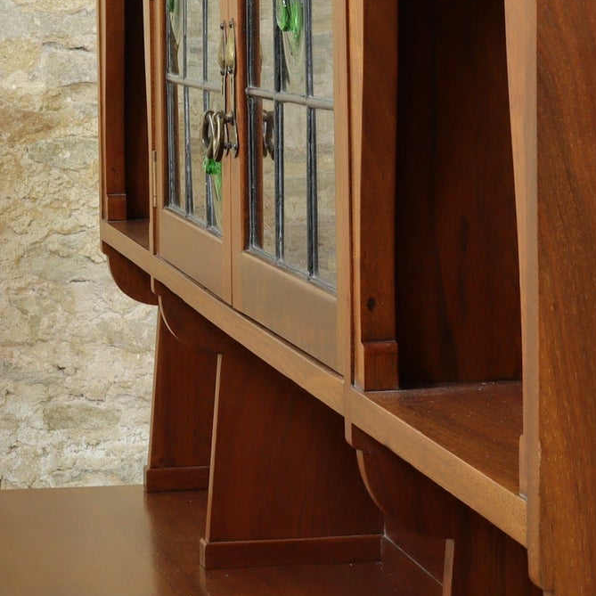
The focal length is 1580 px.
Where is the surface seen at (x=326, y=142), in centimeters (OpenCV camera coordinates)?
(2, -12, 127)

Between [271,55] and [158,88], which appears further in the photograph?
[158,88]

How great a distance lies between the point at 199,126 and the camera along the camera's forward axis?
172 cm

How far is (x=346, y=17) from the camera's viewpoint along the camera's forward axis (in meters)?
1.16

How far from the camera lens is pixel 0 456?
10.9 ft

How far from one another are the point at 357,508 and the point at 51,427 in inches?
52.7

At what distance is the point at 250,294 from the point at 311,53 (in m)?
0.28

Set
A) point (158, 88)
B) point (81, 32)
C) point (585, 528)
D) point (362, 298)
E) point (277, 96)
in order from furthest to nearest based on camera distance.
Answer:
point (81, 32) → point (158, 88) → point (277, 96) → point (362, 298) → point (585, 528)

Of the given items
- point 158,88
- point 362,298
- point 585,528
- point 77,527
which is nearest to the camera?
point 585,528

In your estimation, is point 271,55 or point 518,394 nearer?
point 518,394

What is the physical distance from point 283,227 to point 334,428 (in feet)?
2.20

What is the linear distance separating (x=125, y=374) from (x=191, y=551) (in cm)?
113

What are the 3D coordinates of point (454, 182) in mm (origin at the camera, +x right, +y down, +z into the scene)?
(121, -89, 1216)

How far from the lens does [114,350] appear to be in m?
3.29

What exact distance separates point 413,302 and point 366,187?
0.11 meters

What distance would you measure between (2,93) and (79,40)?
189 mm

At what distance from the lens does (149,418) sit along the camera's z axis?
3266mm

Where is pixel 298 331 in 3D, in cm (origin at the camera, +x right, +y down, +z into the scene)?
(0, 3, 134)

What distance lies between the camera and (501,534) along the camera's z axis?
4.30ft

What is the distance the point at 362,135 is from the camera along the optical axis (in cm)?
115

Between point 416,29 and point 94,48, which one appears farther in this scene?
point 94,48

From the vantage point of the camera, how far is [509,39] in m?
0.88

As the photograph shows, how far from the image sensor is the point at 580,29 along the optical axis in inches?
33.2
